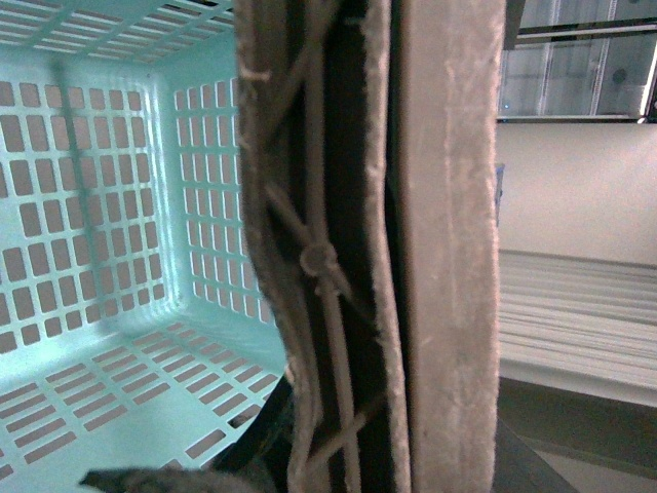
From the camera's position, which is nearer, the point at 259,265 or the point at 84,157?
the point at 259,265

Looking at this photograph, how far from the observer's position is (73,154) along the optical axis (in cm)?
28.4

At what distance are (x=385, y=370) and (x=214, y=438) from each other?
0.679 ft

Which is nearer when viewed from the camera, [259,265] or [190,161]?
[259,265]

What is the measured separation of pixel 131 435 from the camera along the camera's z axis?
0.807ft

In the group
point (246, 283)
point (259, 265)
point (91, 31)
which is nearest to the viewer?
point (259, 265)

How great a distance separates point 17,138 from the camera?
0.851ft

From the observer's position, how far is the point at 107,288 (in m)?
0.321

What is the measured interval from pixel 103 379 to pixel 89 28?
8.89 inches

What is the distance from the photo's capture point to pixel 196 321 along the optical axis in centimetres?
35.6

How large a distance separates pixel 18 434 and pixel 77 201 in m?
0.154

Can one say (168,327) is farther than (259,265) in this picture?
Yes

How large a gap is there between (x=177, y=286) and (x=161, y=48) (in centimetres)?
19.1

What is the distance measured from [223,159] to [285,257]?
0.246m

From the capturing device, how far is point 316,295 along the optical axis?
0.078 metres

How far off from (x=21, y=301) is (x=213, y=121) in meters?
0.182

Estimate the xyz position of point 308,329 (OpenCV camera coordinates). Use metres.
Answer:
(-0.004, 0.014, 0.077)

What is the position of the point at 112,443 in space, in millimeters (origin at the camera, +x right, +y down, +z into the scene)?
(-128, 113, 241)

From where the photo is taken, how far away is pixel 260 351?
1.038 ft

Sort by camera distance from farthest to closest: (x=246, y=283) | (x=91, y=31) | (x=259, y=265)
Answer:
(x=246, y=283) → (x=91, y=31) → (x=259, y=265)

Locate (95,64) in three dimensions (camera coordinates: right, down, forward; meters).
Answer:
(-0.161, -0.131, 0.282)

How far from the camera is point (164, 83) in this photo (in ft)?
1.018

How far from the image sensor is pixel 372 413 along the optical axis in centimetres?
7.8
